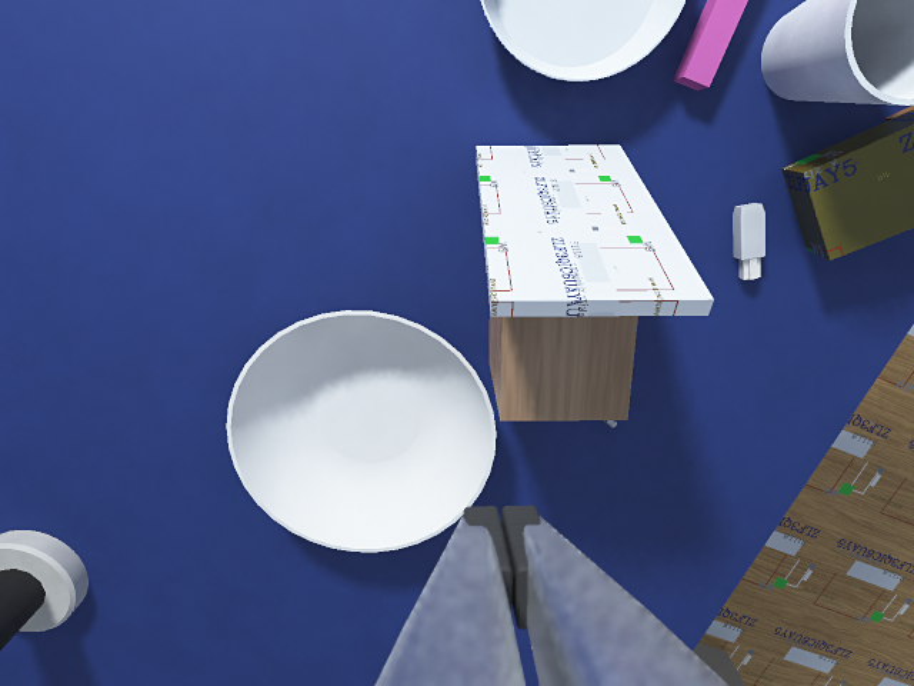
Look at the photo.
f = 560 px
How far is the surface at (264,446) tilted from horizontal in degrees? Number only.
45

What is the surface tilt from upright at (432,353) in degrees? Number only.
46

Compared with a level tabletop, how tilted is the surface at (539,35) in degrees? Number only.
0

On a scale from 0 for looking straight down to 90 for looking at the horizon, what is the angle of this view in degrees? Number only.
18

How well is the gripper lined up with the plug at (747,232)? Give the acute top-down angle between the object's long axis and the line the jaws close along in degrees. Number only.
80

